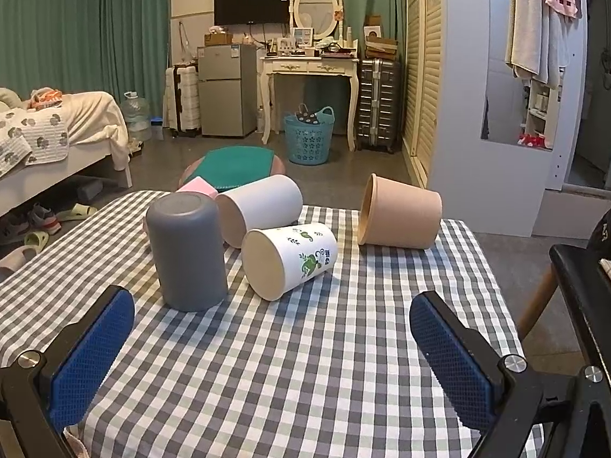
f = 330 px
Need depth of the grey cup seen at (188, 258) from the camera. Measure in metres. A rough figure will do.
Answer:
The grey cup seen at (188, 258) is at a depth of 0.28m.
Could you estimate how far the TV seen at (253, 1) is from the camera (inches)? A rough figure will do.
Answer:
Seen from the camera, the TV seen at (253, 1) lies at a depth of 102in.
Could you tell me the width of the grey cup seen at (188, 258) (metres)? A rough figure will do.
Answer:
From the image, the width of the grey cup seen at (188, 258) is estimated at 0.07m.
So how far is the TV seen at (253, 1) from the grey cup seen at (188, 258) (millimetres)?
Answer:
Taking depth into account, the TV seen at (253, 1) and the grey cup seen at (188, 258) are 2920mm apart.
